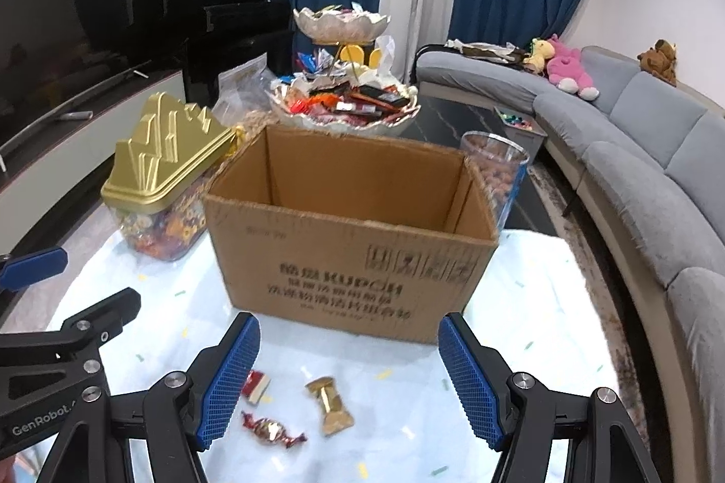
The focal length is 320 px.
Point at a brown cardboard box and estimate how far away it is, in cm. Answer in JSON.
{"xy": [359, 235], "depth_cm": 22.3}
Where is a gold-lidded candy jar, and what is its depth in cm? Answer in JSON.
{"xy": [164, 168], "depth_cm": 32.5}
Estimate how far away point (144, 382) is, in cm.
24.3
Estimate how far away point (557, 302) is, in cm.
35.3
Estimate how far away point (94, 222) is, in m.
1.009
